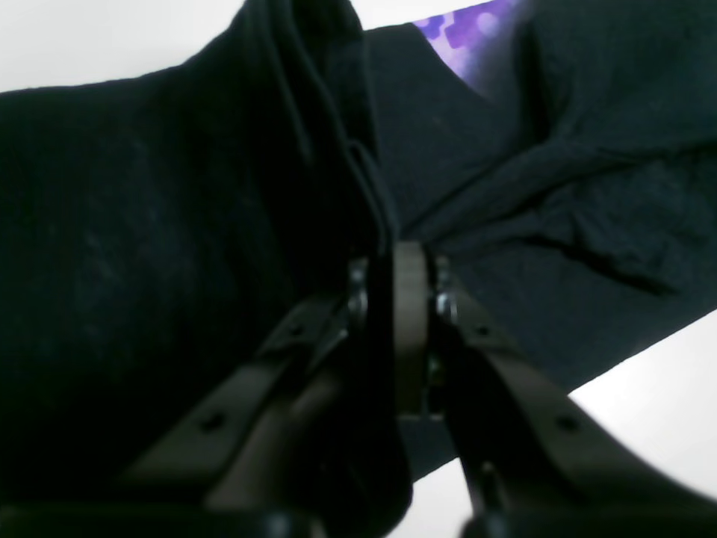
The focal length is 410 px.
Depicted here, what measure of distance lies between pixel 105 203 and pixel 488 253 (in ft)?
0.481

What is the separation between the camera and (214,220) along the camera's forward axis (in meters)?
0.149

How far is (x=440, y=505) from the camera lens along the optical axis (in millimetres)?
177

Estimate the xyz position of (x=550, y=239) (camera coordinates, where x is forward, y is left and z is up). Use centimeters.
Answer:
(17.6, -8.7, 1.3)

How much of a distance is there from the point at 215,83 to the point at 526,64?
152mm

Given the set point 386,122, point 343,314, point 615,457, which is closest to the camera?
point 615,457

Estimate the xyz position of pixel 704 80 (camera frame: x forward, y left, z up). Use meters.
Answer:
(0.220, -0.203, 0.111)

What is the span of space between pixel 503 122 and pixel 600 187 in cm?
5.7

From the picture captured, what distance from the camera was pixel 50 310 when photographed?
13.7cm

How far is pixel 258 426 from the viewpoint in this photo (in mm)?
64

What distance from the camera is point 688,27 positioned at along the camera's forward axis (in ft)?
0.742

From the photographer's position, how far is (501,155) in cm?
19.5

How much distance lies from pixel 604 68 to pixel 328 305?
0.712 feet

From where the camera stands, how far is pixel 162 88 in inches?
6.09

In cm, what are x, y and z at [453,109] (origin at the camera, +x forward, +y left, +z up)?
(19.9, -4.8, 7.9)

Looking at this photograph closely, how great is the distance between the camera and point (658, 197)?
19.5 cm

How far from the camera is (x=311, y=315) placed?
0.093 meters

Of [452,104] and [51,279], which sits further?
[452,104]

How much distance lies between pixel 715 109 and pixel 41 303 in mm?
336

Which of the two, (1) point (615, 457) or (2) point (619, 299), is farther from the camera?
(2) point (619, 299)

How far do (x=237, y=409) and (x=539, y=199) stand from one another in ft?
0.529

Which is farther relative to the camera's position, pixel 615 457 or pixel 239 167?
pixel 239 167

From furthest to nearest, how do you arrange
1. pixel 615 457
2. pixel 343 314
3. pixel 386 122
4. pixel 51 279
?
pixel 386 122 > pixel 51 279 > pixel 343 314 > pixel 615 457
